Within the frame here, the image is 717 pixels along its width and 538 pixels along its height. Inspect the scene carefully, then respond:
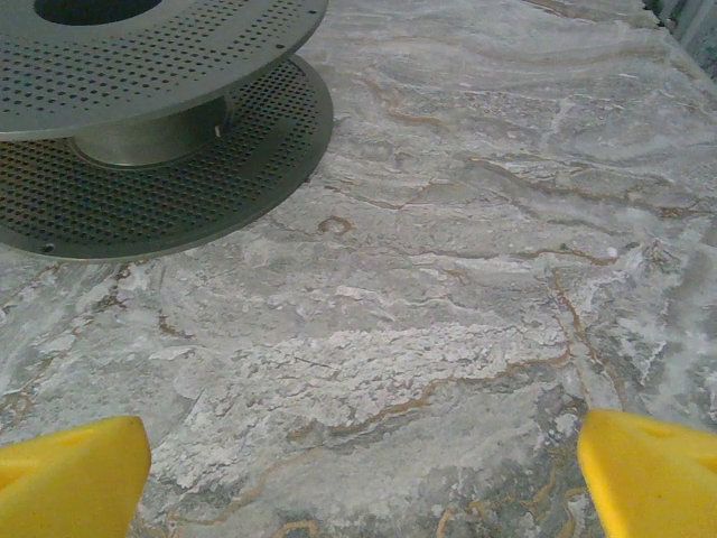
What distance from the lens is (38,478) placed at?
66 millimetres

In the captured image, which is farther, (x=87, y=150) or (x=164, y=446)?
(x=87, y=150)

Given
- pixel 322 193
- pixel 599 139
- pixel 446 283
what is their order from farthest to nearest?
pixel 599 139 > pixel 322 193 > pixel 446 283

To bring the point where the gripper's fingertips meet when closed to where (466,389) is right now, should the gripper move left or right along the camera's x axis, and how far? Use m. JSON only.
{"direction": "right", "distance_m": 0.037}

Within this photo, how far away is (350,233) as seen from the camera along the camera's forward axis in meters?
0.198

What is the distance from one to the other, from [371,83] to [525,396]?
8.02 inches

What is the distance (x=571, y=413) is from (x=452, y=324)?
0.051 m

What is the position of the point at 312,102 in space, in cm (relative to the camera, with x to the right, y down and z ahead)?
(-2.8, -9.7, 25.2)

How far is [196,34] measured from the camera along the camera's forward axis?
0.170 metres

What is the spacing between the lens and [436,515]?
13.2 cm

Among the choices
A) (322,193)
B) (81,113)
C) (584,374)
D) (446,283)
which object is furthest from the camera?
(322,193)

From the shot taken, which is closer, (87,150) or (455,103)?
(87,150)

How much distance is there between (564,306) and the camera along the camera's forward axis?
177 millimetres

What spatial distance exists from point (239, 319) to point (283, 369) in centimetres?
2.8

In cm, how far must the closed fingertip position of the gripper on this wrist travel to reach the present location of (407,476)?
5.6

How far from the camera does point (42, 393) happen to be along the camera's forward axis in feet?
0.499

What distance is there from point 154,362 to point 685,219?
0.795 feet

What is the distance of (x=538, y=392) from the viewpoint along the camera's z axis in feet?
0.509

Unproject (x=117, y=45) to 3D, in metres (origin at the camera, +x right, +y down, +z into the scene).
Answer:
(-0.091, -0.084, 0.163)

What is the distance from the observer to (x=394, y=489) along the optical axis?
5.36 inches

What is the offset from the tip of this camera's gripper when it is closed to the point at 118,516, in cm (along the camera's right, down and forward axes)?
(-4.8, 1.2, -0.9)

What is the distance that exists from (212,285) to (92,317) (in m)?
0.047

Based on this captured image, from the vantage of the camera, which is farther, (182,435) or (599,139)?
(599,139)

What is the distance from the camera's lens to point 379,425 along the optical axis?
0.484 feet

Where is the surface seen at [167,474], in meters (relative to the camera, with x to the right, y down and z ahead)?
(-0.061, 0.065, 0.138)

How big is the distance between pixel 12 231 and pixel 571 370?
0.239 metres

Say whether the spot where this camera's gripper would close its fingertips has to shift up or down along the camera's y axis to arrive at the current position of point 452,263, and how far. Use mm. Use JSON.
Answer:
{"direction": "up", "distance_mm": 38}
